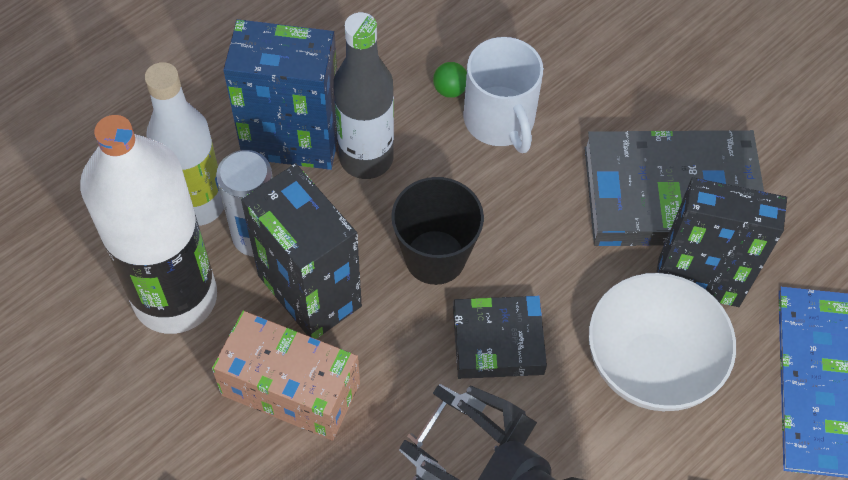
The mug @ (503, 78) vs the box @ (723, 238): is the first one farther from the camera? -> yes
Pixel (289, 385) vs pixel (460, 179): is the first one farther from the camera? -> no
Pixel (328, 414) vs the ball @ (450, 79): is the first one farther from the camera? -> no
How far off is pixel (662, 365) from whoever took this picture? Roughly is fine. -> 1.2 m
